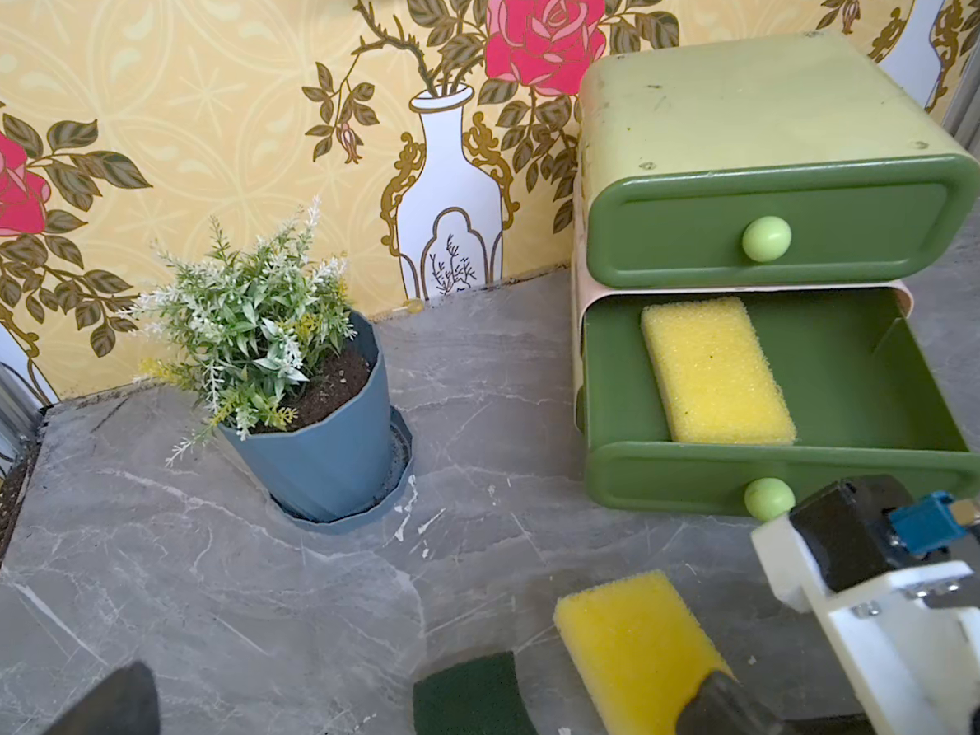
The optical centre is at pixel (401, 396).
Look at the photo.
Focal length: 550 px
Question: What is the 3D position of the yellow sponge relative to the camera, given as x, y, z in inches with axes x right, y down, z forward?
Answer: (7.2, -0.3, 12.9)

